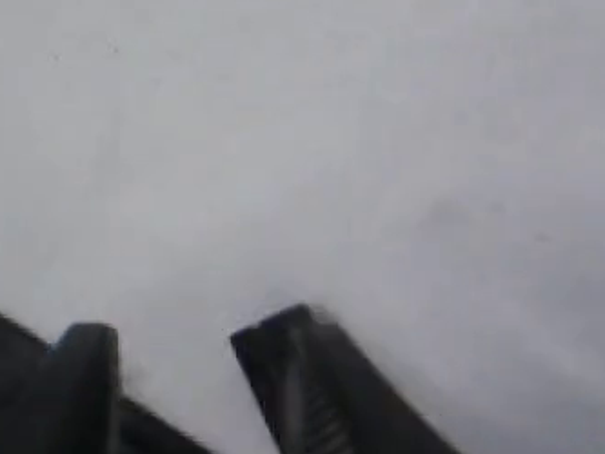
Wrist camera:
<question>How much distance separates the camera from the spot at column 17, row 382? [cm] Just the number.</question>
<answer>20.5</answer>
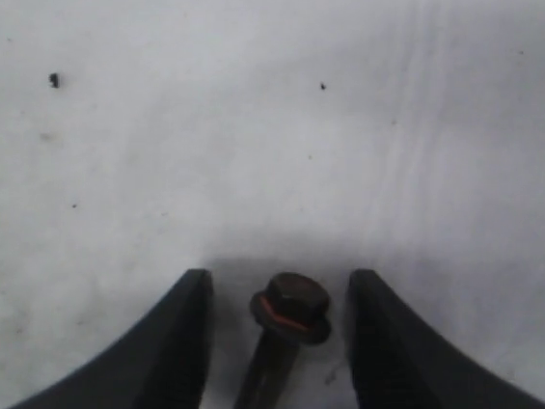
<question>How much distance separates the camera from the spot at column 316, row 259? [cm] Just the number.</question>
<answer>12.9</answer>
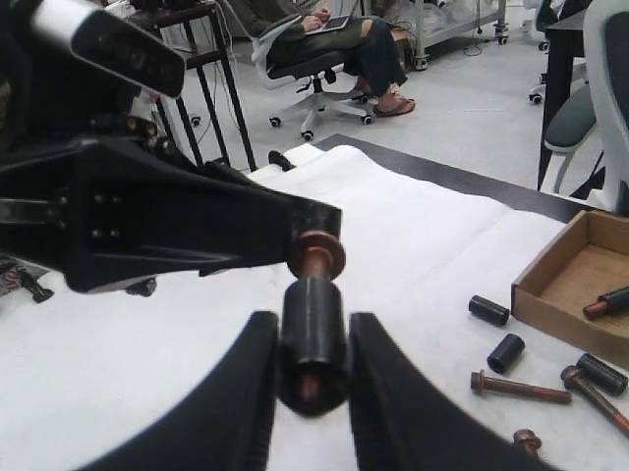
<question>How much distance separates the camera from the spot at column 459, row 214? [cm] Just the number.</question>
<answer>62.4</answer>
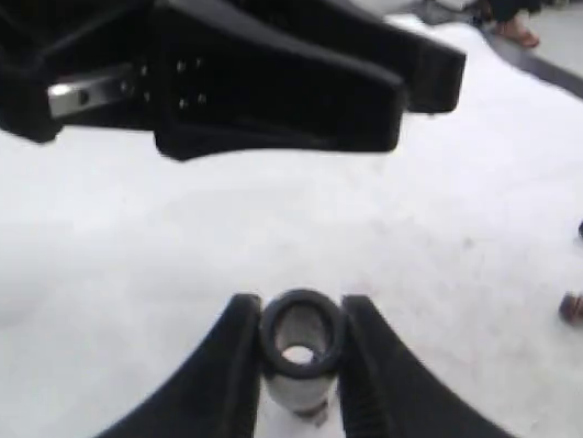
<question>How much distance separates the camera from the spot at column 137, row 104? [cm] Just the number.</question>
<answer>16.7</answer>
